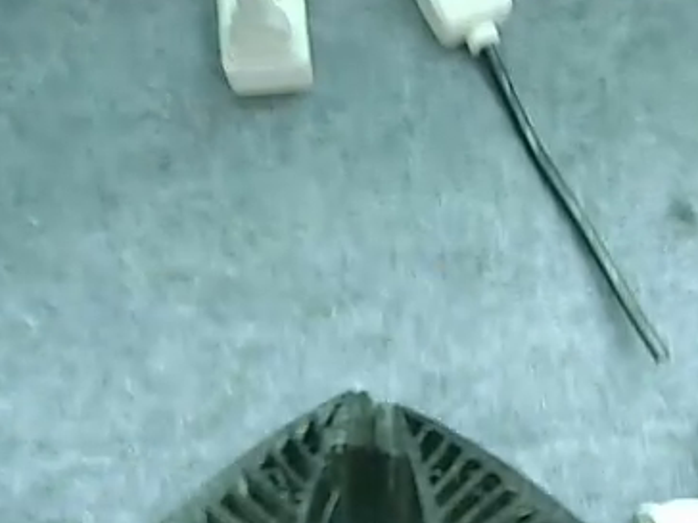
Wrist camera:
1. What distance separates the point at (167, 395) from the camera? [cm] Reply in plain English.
Seen from the camera, the point at (167, 395) lies at a depth of 28.1 centimetres.
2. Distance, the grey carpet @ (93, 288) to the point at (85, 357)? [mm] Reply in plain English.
The point at (85, 357) lies at a distance from the grey carpet @ (93, 288) of about 23 millimetres.
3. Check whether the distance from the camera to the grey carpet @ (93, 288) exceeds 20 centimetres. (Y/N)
Y
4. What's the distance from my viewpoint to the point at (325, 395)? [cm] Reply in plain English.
The camera is separated from the point at (325, 395) by 27.8 centimetres.
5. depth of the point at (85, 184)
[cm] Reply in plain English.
The depth of the point at (85, 184) is 30.2 centimetres.
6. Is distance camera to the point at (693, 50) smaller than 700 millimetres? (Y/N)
Y
